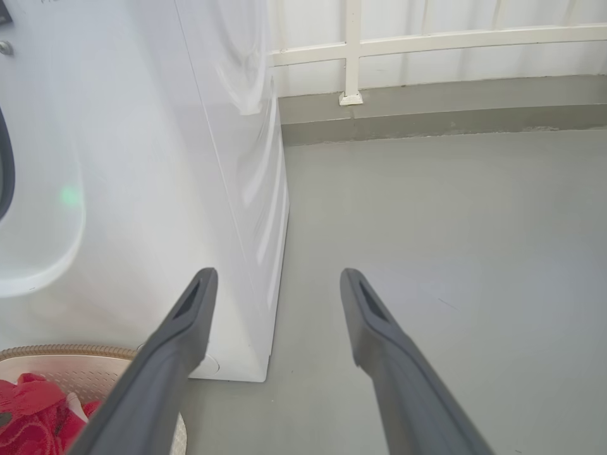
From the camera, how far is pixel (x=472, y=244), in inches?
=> 22.9 in
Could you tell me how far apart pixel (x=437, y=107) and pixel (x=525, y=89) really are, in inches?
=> 11.2 in
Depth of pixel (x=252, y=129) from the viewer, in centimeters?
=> 35.1 cm
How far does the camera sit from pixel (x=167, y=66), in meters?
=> 0.159 m
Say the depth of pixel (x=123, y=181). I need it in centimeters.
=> 19.0 cm
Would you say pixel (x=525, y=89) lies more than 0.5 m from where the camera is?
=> yes
